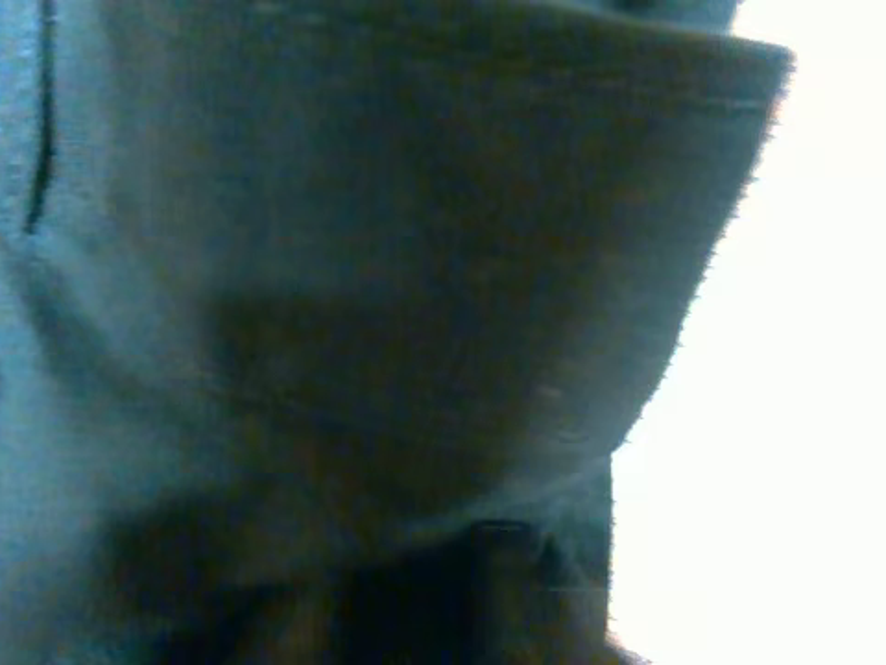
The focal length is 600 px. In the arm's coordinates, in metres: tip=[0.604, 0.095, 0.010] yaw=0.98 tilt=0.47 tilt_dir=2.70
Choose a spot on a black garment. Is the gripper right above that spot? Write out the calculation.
Black garment: at (266, 252)
Where the gripper would land: (407, 546)
Offset right in the image ≈ -0.021 m
Offset up in the image ≈ 0.045 m
Image right, in the arm's axes = (cos(yaw), sin(yaw)) = (cos(0.98), sin(0.98)) = (0.557, 0.830)
Image up, in the arm's axes = (-sin(yaw), cos(yaw)) = (-0.830, 0.557)
Move = offset right · image right + offset up · image up = -0.021 · (0.557, 0.830) + 0.045 · (-0.830, 0.557) = (-0.049, 0.008) m
Goal = tip + move = (0.604, 0.095) + (-0.049, 0.008) = (0.555, 0.103) m
Distance to move = √((-0.049)² + 0.008²) = 0.050 m
Lined up (within 0.02 m)? 0.050 ≥ 0.02, so no
